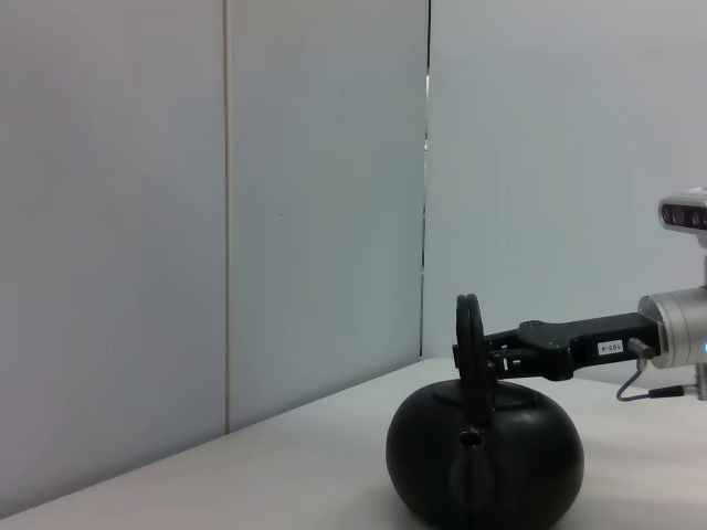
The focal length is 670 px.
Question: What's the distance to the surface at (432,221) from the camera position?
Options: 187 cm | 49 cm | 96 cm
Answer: 96 cm

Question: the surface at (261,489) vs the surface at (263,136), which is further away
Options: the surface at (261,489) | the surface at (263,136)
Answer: the surface at (263,136)

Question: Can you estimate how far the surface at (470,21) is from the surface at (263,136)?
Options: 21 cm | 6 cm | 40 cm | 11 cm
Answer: 40 cm

